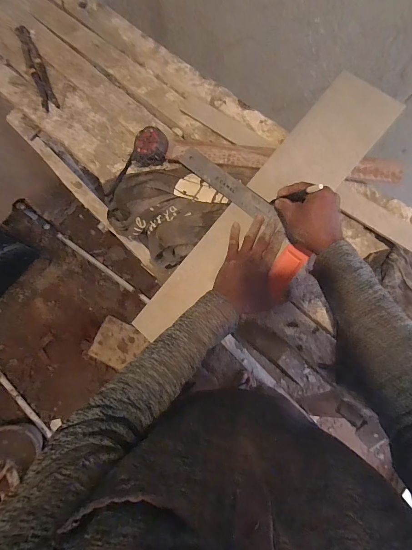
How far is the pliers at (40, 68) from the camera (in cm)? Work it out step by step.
Edge pixels: (15, 27), (49, 111)
Actual size parallel to the image plane ≈ 19.9 cm
Size in pixels = √((49 - 15)² + (111 - 27)²) = 91 px
Focal length ≈ 300 px
Depth = focal length · actual size / size in pixels = 300 · 19.9 / 91 = 65.6 cm
